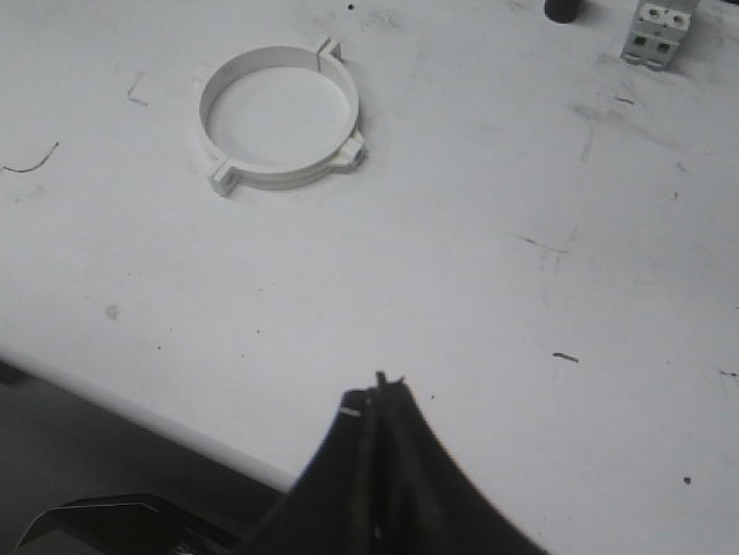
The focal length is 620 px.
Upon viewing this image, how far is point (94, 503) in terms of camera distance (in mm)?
984

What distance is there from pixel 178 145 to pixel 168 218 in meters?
0.063

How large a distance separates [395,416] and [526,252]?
33.8 centimetres

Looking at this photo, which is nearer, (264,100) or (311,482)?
(311,482)

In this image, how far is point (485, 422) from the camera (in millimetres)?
371

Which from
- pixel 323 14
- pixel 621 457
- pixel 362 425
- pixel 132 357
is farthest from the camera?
pixel 323 14

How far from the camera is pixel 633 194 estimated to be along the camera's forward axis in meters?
0.437

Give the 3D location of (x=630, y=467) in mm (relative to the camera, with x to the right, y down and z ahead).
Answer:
(150, 109, 359)

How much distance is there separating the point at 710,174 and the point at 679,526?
0.243 meters

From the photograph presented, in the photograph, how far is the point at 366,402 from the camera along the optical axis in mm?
107

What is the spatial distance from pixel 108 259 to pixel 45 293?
0.044 m

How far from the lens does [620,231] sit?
42.5cm

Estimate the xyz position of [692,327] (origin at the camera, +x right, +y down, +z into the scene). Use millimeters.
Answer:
(204, 32, 395)

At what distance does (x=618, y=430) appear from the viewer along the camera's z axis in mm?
368

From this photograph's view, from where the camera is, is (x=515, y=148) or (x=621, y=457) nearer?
(x=621, y=457)

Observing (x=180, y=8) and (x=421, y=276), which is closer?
(x=421, y=276)

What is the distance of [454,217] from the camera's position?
432 millimetres

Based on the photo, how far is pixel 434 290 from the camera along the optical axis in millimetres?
408

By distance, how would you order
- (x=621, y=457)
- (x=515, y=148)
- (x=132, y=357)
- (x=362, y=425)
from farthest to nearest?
1. (x=515, y=148)
2. (x=132, y=357)
3. (x=621, y=457)
4. (x=362, y=425)

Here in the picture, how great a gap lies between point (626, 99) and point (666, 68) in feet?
0.155

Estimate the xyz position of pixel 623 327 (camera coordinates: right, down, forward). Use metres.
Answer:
(0.161, 0.032, 0.395)

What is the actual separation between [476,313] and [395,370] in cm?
6.5

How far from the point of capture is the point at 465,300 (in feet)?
1.329
